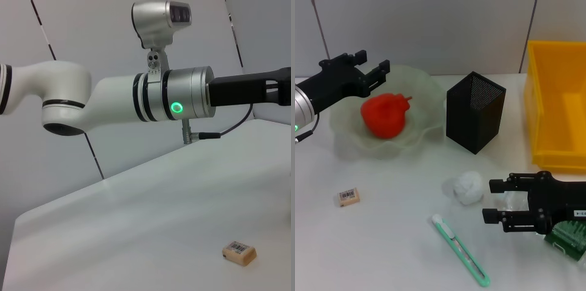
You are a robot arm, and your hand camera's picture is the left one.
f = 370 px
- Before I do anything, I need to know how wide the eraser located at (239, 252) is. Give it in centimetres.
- 2.3 cm
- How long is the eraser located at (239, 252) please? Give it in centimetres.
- 3.6 cm
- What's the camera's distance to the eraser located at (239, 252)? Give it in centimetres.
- 41.1 cm
